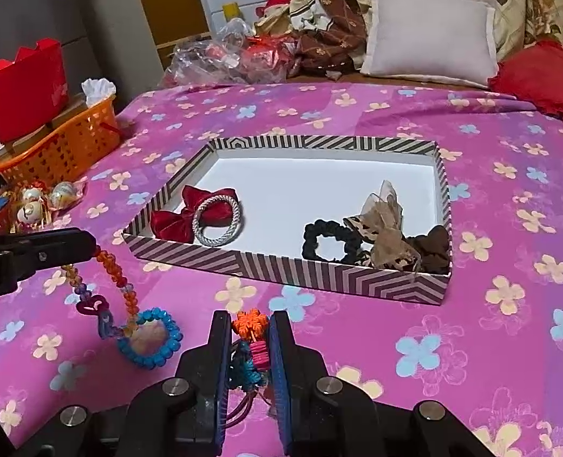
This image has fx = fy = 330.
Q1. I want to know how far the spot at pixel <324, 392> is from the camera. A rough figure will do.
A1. The depth is 7 centimetres.

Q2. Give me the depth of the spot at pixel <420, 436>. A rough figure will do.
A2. The spot at pixel <420, 436> sits about 6 centimetres away.

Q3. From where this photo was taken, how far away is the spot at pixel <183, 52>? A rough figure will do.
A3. It's 90 centimetres away.

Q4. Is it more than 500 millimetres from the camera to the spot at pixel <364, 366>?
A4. no

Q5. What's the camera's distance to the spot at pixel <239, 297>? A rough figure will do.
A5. Somewhere near 29 centimetres.

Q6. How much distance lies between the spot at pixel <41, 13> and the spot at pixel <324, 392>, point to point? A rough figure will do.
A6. approx 163 centimetres

